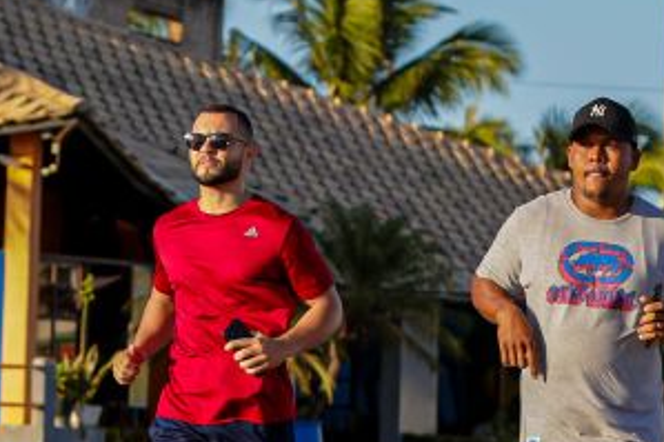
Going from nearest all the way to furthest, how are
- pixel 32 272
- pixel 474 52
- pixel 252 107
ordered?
pixel 32 272 → pixel 252 107 → pixel 474 52

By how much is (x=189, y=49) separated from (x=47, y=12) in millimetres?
9799

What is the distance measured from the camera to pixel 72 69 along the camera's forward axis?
33.5m

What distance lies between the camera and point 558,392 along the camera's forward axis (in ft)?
28.6

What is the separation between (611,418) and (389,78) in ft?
138

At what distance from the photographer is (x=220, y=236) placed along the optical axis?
9.10m

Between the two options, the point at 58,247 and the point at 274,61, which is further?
the point at 274,61

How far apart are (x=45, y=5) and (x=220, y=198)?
26867 millimetres

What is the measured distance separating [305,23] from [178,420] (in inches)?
1679

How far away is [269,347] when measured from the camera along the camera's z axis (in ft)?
29.3

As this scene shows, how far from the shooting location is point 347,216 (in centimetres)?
3203

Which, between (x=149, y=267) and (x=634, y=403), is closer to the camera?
(x=634, y=403)

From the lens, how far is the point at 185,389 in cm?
913

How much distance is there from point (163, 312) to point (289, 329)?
52cm

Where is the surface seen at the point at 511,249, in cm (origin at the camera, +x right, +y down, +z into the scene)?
(56, 9, 887)

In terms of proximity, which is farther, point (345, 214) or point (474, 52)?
point (474, 52)

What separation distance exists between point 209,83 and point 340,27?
48.3 ft

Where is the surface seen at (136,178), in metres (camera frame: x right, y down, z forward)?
(-1.95, -0.42, 28.29)

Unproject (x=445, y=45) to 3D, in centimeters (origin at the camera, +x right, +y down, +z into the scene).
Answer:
(201, -312, 5066)

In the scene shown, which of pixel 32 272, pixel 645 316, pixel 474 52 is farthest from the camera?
pixel 474 52

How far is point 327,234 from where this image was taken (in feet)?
105

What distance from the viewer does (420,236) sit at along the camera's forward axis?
33.8m

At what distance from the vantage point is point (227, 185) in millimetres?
9142
